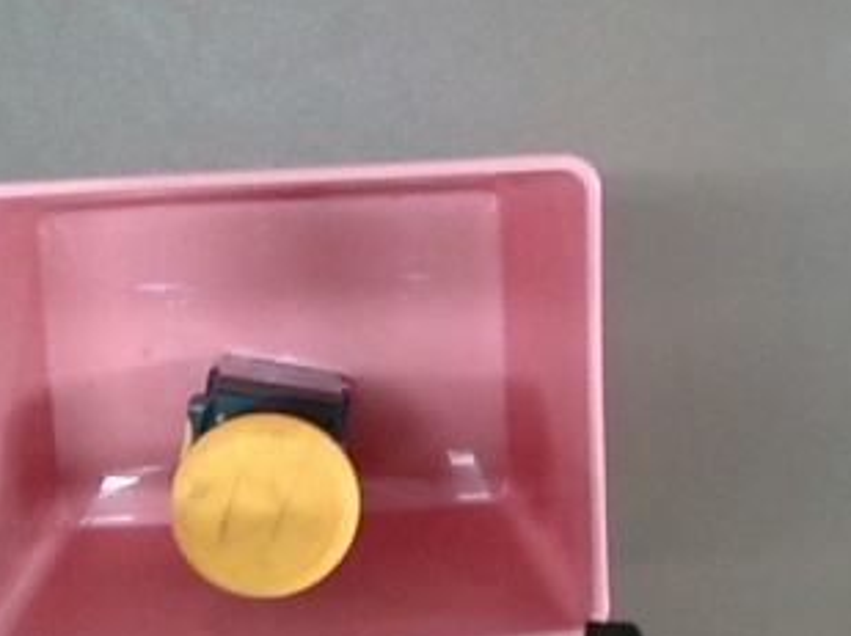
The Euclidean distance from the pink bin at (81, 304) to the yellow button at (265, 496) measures 9.9cm.
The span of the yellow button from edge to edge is 3.8cm.
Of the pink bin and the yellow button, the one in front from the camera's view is the yellow button.
